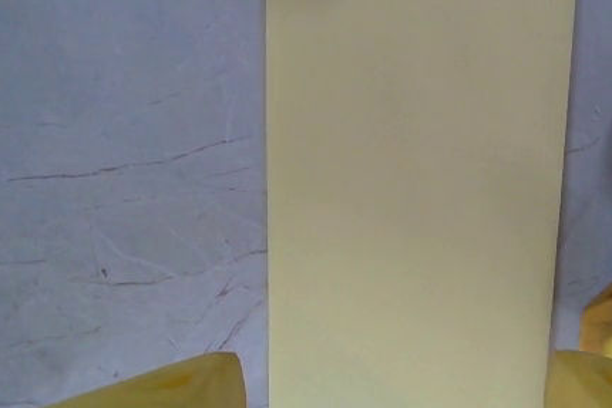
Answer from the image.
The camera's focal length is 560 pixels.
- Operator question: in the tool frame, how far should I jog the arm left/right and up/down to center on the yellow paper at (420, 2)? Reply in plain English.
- To line the gripper up with the yellow paper at (420, 2) in its own frame, it should move 0.007 m to the right and 0.049 m up.
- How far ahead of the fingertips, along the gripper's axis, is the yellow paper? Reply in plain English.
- Something like 0.078 m.
